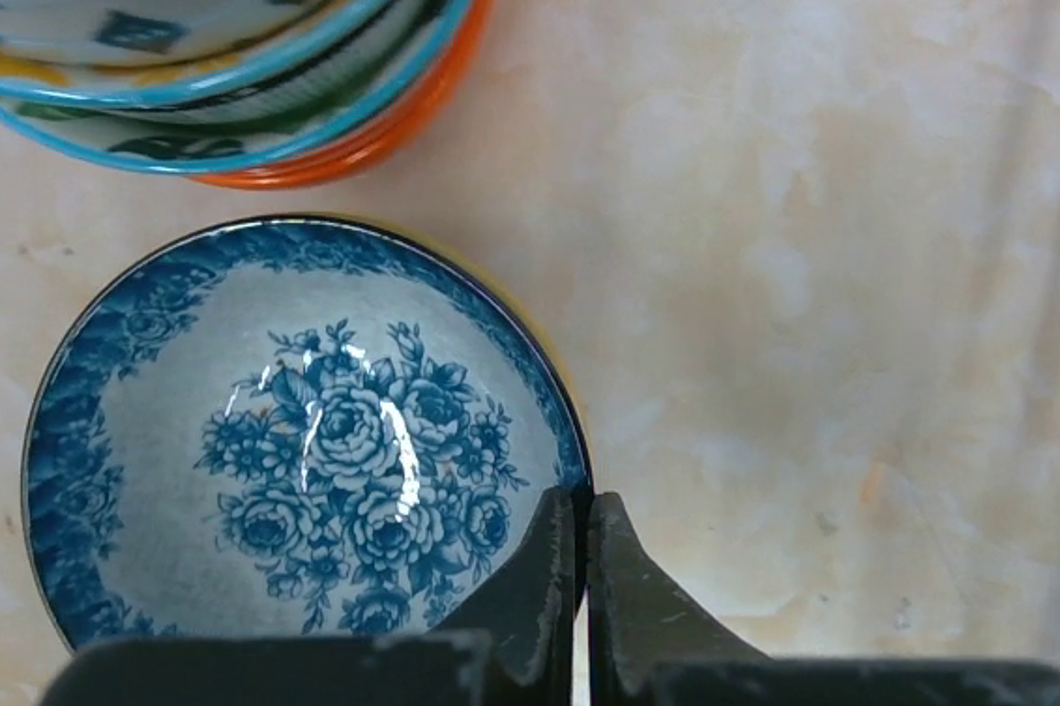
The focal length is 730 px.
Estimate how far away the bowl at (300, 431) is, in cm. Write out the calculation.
Actual size ~ 12.0 cm
Edges: (27, 440), (573, 412)
Size in the image = sqrt((573 - 27)**2 + (440 - 412)**2) = 547 px
Depth = focal length * actual size / size in the image = 730 * 12.0 / 547 = 16.0 cm
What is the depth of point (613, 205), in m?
0.22
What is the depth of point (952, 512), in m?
0.23
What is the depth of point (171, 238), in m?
0.23
